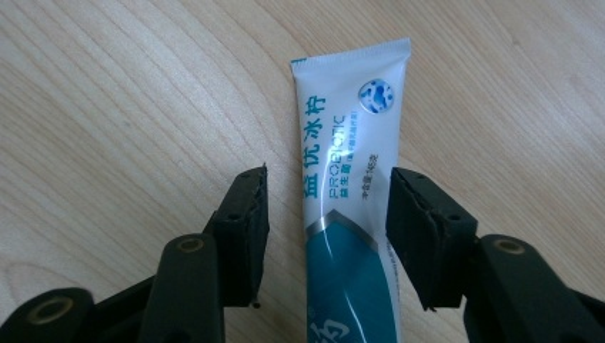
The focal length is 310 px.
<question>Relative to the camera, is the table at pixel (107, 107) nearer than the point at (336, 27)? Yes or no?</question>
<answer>yes</answer>
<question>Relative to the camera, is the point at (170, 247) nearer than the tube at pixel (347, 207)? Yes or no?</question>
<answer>yes</answer>
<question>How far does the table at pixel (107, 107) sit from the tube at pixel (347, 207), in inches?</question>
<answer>Straight line: 3.8 inches.</answer>
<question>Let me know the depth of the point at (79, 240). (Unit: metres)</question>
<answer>Around 0.108 metres.</answer>
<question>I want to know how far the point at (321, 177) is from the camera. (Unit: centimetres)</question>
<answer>10.5 centimetres or so.</answer>
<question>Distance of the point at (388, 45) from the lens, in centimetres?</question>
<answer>Roughly 11.6 centimetres from the viewpoint.</answer>
